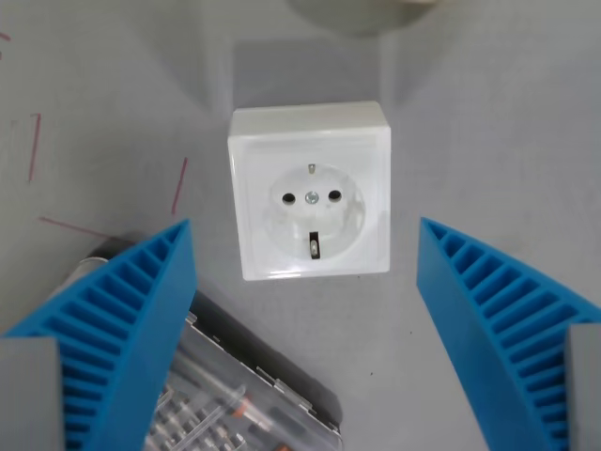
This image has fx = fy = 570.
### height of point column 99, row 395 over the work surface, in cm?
17.6 centimeters

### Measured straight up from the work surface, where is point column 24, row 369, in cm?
18.0 centimeters

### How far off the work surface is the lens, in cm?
25.2 centimeters

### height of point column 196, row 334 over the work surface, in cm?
1.7 centimeters

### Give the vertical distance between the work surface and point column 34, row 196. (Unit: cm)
0.0 centimeters

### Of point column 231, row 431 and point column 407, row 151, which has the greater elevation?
Point column 231, row 431

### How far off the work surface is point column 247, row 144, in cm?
4.7 centimeters

